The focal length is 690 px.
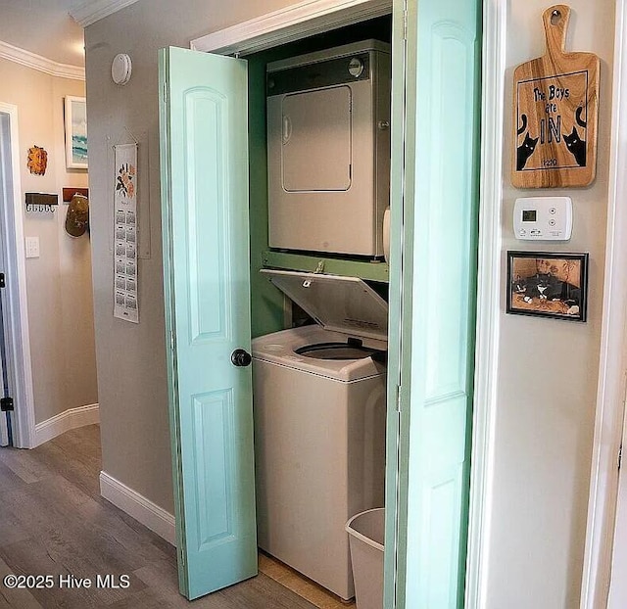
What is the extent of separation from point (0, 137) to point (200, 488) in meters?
2.61

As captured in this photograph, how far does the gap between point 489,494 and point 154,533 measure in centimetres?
189

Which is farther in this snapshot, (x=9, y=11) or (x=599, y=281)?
(x=9, y=11)

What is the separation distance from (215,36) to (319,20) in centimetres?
54

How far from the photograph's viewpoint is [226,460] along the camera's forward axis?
265cm

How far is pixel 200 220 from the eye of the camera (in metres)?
2.45

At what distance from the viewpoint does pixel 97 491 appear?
12.0 feet

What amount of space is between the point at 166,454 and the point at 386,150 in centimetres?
165

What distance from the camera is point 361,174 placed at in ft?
8.36

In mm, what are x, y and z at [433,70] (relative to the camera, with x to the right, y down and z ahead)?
(279, -545, 1600)

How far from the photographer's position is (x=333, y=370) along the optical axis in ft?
8.30

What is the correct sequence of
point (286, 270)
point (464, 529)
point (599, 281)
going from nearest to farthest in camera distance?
point (599, 281), point (464, 529), point (286, 270)

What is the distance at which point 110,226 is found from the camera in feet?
10.8

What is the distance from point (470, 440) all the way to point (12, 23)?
3043 mm

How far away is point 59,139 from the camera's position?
4.35 meters

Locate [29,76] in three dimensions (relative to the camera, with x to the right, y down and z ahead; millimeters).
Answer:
(-1690, -1358, 4102)

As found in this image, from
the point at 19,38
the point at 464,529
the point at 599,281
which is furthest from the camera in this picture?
the point at 19,38

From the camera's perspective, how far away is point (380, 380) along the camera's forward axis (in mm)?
2604

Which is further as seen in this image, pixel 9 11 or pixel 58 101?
pixel 58 101

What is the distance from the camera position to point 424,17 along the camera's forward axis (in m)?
1.56

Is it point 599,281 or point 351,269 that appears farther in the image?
point 351,269

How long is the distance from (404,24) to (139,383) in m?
2.18

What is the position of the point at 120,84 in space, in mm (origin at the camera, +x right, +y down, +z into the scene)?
(-865, -984, 3078)
